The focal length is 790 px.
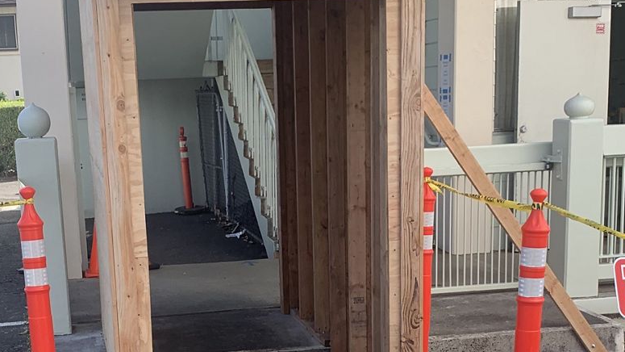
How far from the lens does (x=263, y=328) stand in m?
5.49

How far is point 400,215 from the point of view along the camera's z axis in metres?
3.89

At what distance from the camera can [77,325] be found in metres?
5.48

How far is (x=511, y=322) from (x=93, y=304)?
10.0 feet

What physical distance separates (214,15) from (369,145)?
21.3 feet

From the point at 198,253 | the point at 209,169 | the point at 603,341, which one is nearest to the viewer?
the point at 603,341

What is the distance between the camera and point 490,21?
7314mm

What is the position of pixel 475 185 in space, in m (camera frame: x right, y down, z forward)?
(0.96, 0.05, 4.77)

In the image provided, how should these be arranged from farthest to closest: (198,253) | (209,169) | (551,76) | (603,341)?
1. (209,169)
2. (198,253)
3. (551,76)
4. (603,341)

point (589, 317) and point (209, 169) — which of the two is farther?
point (209, 169)

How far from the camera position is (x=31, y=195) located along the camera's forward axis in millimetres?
3850

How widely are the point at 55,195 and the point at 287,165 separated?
1631 millimetres

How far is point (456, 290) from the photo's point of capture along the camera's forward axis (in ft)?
19.7

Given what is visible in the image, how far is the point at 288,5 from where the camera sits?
213 inches

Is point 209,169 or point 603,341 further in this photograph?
point 209,169

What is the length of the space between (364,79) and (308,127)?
1072mm

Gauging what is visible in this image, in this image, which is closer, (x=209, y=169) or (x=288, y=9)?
(x=288, y=9)

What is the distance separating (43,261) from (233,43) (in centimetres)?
588

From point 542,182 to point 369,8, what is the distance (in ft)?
8.32

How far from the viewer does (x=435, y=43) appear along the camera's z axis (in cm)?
765

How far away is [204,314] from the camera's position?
5.83m

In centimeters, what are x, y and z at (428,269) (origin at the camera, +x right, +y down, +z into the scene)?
(64, 52, 446)

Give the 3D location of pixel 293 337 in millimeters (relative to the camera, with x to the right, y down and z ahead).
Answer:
(-132, 1081, 5296)
